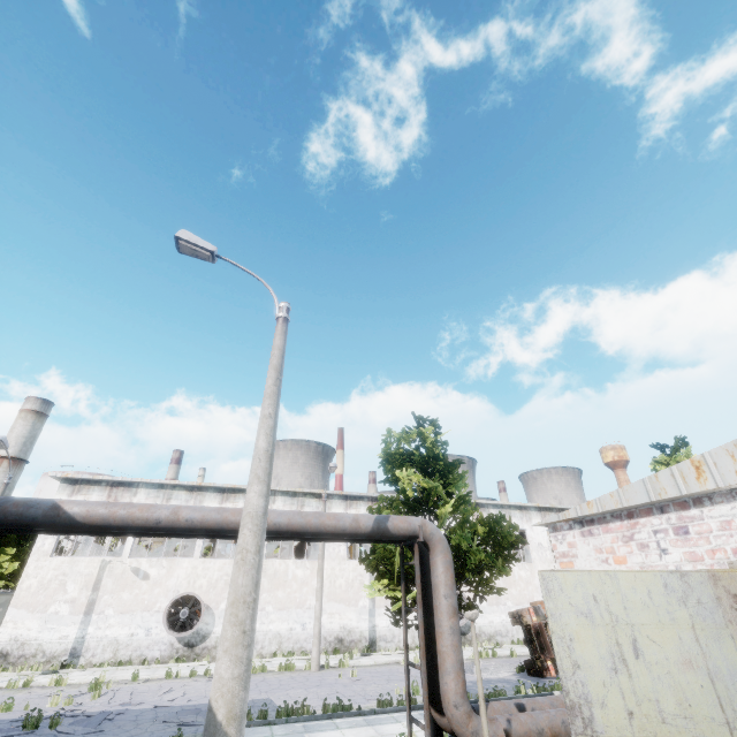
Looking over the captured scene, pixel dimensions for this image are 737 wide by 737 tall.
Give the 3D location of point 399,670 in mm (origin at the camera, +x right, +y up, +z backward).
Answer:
(1594, -15791, -19250)

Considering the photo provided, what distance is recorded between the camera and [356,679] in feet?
56.5

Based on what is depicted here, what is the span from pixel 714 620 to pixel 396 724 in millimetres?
11141

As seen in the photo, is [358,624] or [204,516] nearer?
[204,516]

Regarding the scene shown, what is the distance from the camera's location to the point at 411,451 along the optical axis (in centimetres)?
1275

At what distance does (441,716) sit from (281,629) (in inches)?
726

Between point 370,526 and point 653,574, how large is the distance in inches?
223

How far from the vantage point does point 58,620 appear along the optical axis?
2048cm

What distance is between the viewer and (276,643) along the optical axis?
2289cm

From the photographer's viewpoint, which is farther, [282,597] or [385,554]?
[282,597]

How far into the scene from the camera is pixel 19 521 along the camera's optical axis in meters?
7.20

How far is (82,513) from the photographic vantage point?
24.6 feet

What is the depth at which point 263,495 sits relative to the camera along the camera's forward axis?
5770 mm

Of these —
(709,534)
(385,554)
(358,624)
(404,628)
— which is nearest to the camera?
(709,534)

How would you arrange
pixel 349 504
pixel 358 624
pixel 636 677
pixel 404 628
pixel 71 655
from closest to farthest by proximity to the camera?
pixel 636 677 < pixel 404 628 < pixel 71 655 < pixel 358 624 < pixel 349 504

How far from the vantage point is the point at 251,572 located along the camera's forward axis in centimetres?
521

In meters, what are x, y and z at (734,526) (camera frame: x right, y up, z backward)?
(5.29, -2.29, -5.34)

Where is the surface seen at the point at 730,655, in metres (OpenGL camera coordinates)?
(4.62, -3.66, -4.70)

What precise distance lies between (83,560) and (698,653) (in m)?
28.5

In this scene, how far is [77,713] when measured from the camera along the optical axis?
1284 cm

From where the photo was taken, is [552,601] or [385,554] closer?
[552,601]

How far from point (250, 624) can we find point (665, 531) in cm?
673

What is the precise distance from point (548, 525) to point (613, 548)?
5.39 ft
